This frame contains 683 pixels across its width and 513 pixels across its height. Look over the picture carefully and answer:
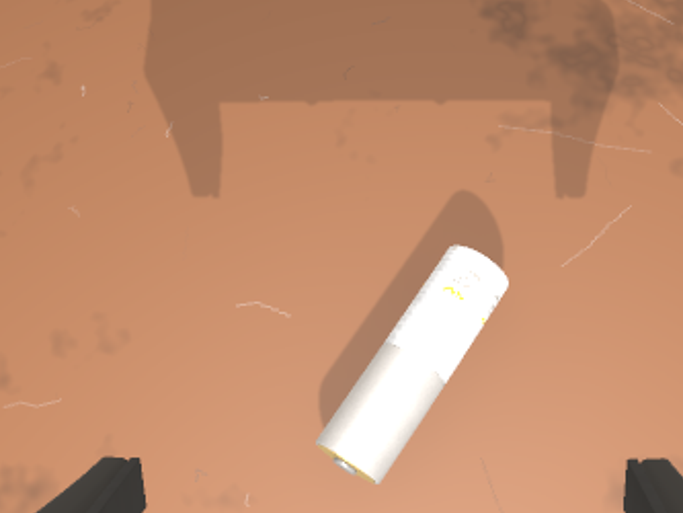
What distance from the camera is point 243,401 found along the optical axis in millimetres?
251

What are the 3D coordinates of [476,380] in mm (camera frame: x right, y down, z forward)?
(39, 37, 246)

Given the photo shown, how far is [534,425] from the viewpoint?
0.238 m

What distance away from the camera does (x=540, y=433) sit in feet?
0.776

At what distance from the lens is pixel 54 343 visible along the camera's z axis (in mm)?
266

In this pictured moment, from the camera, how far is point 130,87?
1.005 ft

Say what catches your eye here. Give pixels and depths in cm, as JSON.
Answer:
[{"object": "battery", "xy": [413, 364], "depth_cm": 22.8}]

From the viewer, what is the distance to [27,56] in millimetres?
320

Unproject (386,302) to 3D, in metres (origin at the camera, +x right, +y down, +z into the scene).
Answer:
(0.014, 0.014, 0.259)

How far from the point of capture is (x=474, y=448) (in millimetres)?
237

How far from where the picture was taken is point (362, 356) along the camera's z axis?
0.253 meters
